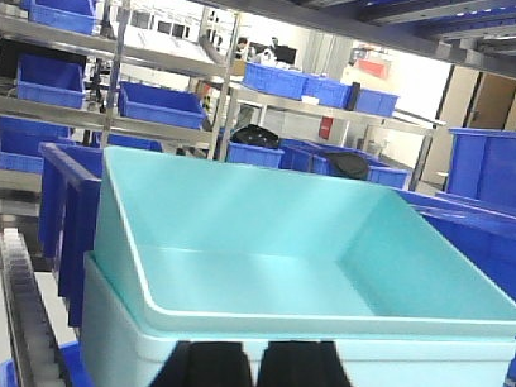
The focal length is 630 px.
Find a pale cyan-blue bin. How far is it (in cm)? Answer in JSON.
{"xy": [285, 254], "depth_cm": 71.9}
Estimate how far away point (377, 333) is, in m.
0.461
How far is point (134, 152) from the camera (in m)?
0.616
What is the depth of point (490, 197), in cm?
134.2
